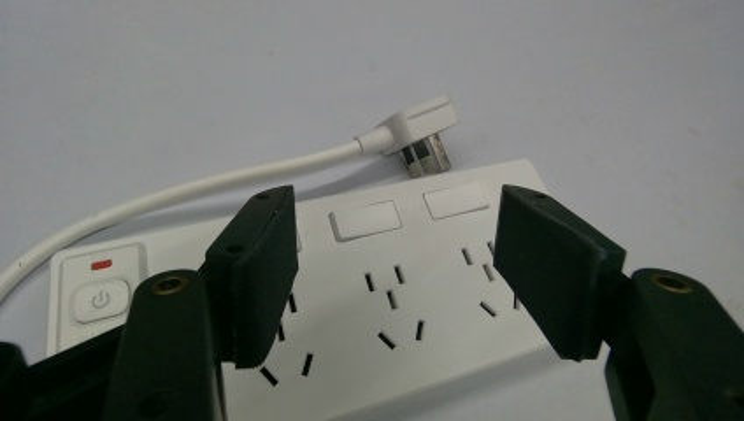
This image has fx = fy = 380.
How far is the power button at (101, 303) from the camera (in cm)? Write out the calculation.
True size: about 1.4 cm
Opposite edges: (96, 283), (105, 319)
Apparent size = sqrt((105 - 96)^2 + (319 - 283)^2) = 37 px
Depth = focal length * true size / apparent size = 380 * 1.4 / 37 = 14.4 cm
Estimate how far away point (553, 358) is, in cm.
17.1
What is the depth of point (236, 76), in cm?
22.2
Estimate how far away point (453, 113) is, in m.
0.187
